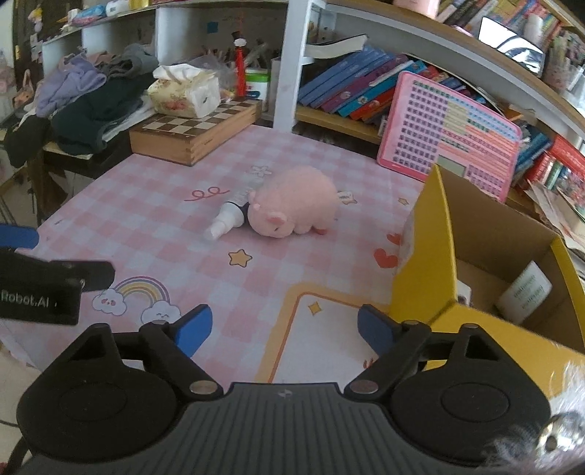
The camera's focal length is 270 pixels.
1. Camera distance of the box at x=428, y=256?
215 mm
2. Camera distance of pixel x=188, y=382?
57 mm
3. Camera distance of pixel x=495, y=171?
449 mm
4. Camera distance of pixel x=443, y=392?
49 mm
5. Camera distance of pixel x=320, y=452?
38 mm
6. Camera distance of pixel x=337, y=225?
363 mm
